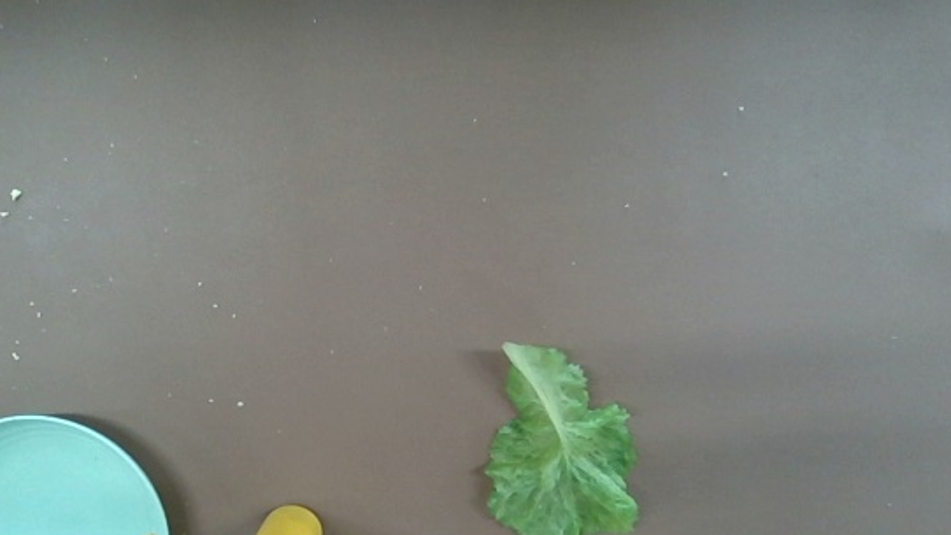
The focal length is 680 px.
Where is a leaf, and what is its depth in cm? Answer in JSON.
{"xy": [564, 458], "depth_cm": 50.1}
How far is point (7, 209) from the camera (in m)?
0.51
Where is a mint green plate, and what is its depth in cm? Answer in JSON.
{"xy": [37, 511], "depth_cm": 53.9}
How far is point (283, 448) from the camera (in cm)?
52.9
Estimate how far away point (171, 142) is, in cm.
49.6
